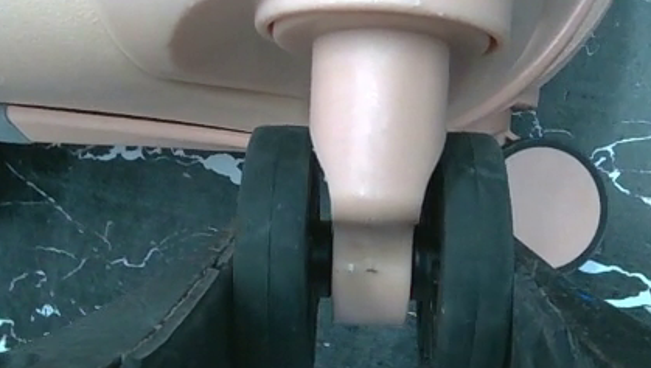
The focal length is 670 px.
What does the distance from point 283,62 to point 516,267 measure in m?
0.06

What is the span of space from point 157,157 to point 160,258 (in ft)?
0.17

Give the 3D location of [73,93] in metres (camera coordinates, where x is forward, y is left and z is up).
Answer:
(0.150, 0.054, 0.020)

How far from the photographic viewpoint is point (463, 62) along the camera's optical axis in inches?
4.89

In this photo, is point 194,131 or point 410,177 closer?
point 410,177

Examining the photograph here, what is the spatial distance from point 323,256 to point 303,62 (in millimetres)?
39

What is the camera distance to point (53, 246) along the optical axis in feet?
1.20

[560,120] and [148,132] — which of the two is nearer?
[148,132]

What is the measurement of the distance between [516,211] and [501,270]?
0.19 metres

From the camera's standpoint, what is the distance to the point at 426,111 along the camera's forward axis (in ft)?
0.38

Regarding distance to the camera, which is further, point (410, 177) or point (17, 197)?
point (17, 197)

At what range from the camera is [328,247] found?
0.13 metres

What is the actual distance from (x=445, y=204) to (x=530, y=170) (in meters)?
0.18

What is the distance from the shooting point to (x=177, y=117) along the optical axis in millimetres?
164

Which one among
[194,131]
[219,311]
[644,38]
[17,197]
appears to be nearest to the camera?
[219,311]

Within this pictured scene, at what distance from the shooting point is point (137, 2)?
11.9 cm

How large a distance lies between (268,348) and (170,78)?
0.06 metres

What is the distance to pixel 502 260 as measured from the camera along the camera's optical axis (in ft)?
0.38

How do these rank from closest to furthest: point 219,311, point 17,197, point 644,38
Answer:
1. point 219,311
2. point 644,38
3. point 17,197

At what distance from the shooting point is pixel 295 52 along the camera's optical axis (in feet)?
0.41

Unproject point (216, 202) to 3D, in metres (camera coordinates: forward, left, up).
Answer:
(0.340, 0.053, -0.009)

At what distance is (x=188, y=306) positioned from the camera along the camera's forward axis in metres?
0.10

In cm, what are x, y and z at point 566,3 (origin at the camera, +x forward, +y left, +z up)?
(12.7, -4.7, 3.5)
